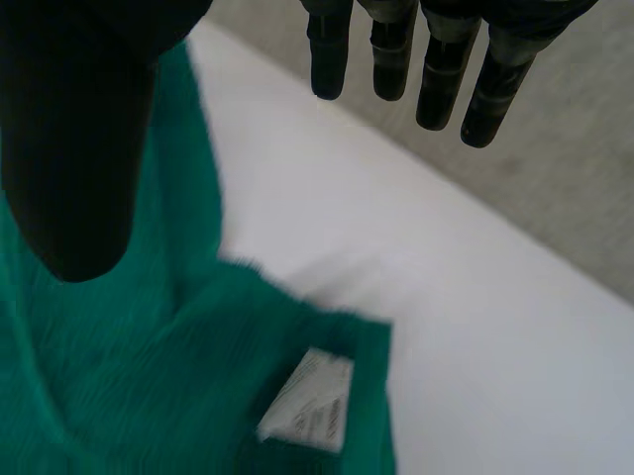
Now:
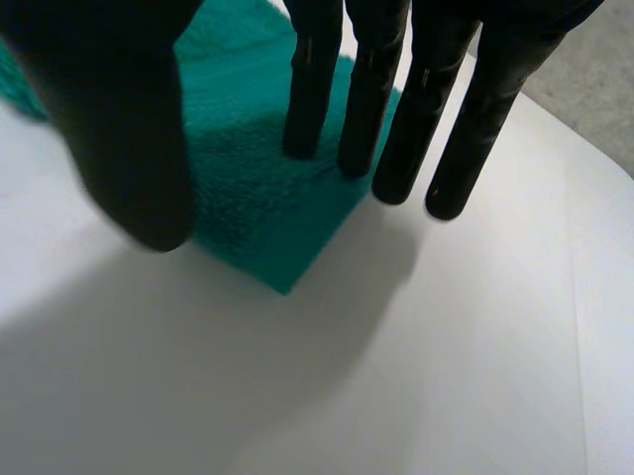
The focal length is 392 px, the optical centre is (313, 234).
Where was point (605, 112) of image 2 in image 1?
out of view
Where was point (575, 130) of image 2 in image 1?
out of view
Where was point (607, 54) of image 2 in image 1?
out of view
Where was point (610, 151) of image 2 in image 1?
out of view
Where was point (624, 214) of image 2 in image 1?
out of view
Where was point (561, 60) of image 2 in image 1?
out of view
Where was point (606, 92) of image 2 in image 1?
out of view
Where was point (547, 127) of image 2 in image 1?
out of view
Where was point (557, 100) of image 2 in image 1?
out of view
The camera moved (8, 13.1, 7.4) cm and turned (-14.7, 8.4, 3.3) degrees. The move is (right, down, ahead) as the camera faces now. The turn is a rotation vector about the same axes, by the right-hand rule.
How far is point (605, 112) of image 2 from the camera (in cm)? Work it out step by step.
In image 1: out of view, so can't triangulate
Depth by eye ≈ 51.0 cm
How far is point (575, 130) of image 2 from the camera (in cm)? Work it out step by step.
In image 1: out of view, so can't triangulate
Depth by eye ≈ 53.5 cm
